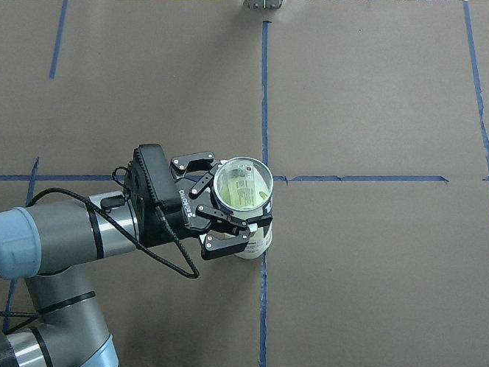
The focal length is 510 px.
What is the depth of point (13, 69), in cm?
97.5
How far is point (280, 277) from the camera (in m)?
0.832
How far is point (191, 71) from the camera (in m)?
0.976
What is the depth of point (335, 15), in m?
1.027
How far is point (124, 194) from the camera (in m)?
0.583
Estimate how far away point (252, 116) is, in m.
0.941
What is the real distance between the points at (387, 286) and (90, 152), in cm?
56.2
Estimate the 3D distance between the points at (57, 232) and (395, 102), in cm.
65.4
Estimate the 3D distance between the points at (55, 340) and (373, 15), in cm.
83.8
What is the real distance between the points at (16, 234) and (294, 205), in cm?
46.0
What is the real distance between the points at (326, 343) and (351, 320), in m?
0.056
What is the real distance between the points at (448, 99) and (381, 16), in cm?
22.6
